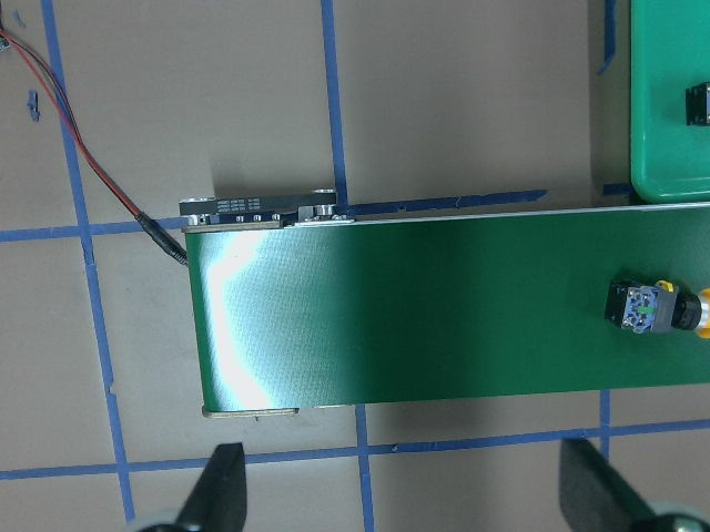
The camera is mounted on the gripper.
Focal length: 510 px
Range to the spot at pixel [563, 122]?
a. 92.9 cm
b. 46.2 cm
b.
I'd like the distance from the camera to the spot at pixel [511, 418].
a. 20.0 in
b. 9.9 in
a.
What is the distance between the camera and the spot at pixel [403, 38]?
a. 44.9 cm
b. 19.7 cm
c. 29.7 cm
a.
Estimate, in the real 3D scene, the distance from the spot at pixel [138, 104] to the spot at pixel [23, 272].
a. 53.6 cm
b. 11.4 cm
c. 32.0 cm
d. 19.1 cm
d.
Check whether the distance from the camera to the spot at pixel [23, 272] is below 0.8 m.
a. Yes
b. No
a.
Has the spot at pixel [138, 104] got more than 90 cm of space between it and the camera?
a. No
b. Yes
a.
